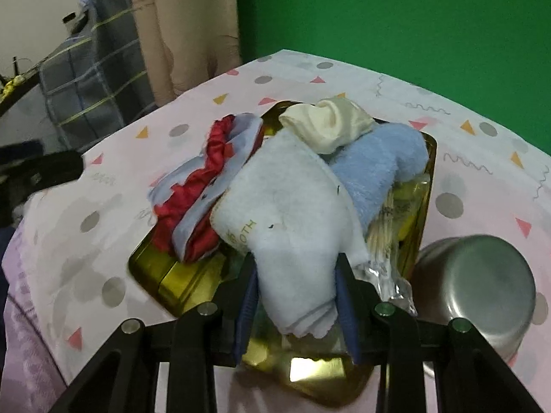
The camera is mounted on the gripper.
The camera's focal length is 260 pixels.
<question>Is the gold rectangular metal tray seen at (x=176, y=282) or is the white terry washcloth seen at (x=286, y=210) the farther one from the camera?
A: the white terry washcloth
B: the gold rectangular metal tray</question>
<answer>B</answer>
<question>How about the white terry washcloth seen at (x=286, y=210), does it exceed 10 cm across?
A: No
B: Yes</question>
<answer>A</answer>
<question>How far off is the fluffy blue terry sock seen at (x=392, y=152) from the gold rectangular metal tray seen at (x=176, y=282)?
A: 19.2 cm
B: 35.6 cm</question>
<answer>A</answer>
